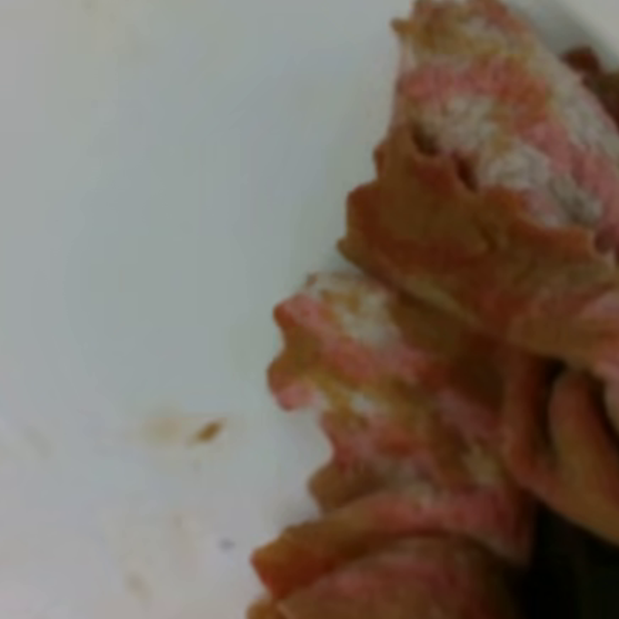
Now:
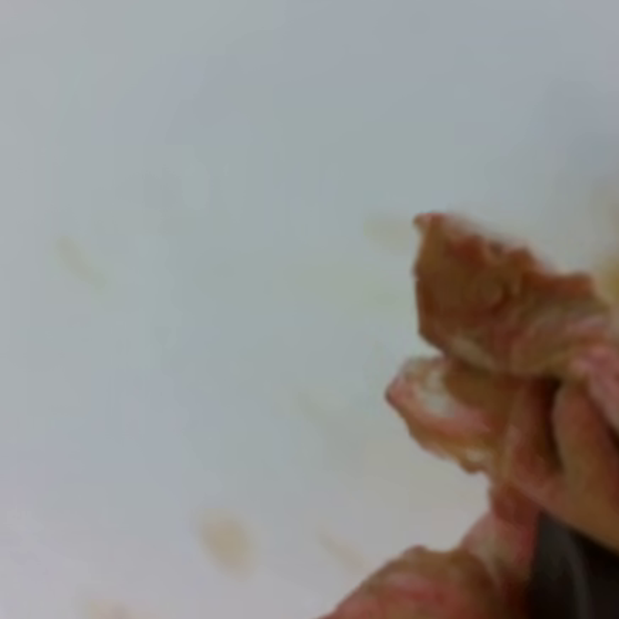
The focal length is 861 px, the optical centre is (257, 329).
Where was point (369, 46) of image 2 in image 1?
out of view
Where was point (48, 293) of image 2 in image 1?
out of view
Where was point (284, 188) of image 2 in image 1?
out of view
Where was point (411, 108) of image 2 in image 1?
out of view
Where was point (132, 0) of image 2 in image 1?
out of view
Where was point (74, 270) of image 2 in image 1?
out of view
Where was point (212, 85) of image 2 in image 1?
out of view
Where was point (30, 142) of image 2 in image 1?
out of view
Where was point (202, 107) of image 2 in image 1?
out of view
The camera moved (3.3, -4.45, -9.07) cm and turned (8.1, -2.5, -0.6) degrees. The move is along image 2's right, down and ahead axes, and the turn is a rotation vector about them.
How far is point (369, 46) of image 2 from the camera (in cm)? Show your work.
Same point in image 1: out of view, so can't triangulate
Depth ≈ 27.0 cm
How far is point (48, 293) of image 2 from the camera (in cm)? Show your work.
Same point in image 1: out of view, so can't triangulate
Depth ≈ 26.4 cm
